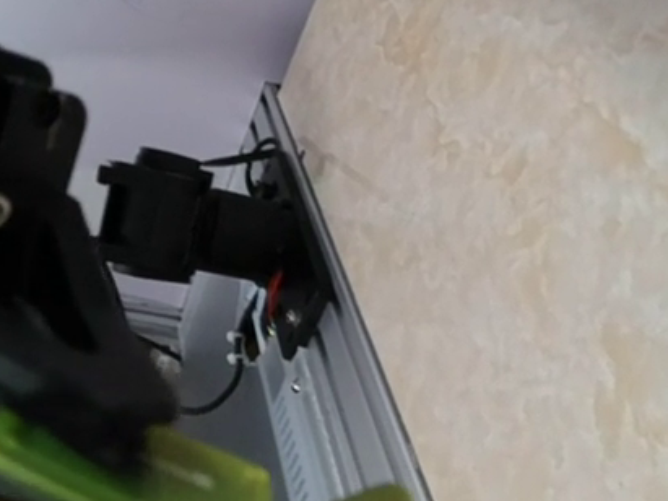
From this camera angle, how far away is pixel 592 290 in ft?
1.015

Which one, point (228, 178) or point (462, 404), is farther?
point (228, 178)

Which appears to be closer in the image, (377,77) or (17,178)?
(17,178)

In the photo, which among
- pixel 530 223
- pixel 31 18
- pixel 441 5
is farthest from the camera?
pixel 31 18

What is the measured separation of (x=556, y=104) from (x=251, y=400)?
369 millimetres

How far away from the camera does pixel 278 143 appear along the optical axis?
70.8cm

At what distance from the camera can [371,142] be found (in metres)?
0.532

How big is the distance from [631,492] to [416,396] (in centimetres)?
16.0

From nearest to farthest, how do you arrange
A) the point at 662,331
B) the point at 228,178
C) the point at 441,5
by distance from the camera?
the point at 662,331 → the point at 441,5 → the point at 228,178

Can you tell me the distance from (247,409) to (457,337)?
290 millimetres

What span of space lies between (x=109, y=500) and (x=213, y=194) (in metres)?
0.497

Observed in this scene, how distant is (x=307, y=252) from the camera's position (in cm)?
57.1

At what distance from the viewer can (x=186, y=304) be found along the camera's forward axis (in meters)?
0.890

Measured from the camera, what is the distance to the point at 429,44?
0.484 m

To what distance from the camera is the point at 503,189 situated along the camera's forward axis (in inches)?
15.01

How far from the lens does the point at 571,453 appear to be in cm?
29.9

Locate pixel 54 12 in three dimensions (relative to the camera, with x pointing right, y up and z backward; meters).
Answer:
(-0.248, 0.213, -0.709)

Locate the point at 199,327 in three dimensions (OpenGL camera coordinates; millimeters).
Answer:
(-134, -76, -815)

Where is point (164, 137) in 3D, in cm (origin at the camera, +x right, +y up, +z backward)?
(-16.7, 11.2, -81.3)

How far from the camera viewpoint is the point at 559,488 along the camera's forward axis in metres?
0.301

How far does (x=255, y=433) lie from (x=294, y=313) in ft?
0.380

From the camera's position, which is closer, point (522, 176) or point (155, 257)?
point (522, 176)

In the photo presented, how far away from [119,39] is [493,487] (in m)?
0.560
